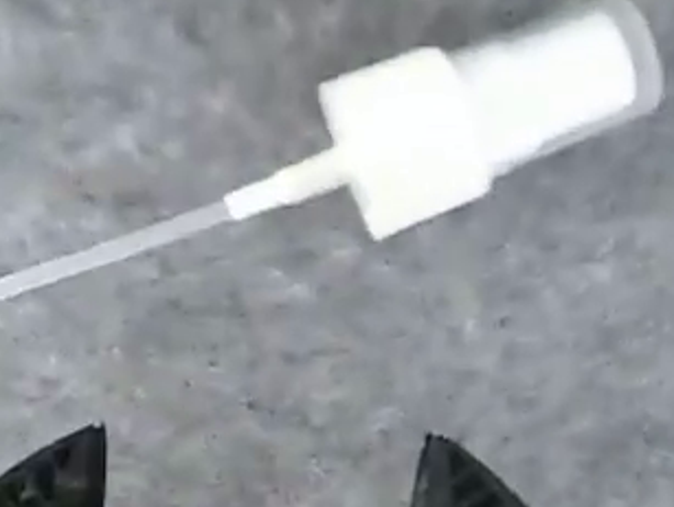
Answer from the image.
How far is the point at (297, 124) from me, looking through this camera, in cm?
15.2 centimetres

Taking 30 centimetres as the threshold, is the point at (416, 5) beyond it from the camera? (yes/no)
no

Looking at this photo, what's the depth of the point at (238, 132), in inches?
6.0 inches

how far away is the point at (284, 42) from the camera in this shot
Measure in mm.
147 millimetres

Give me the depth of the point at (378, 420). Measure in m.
0.175 metres

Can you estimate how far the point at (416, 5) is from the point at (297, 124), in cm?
2.4 centimetres

